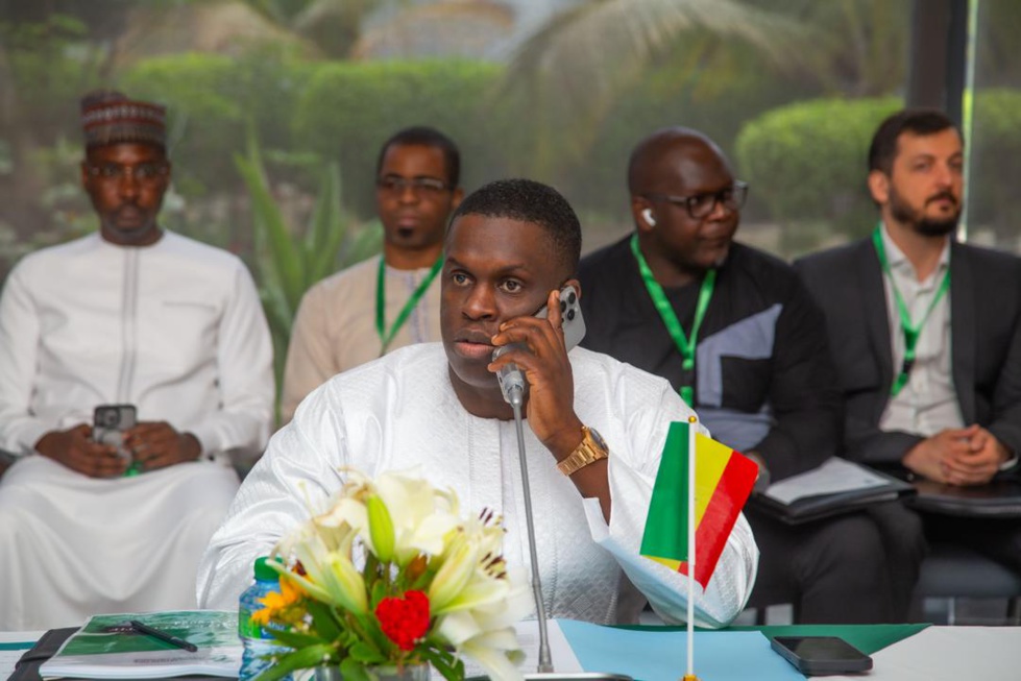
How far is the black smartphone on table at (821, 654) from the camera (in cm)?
219.1
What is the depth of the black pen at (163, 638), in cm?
225.8
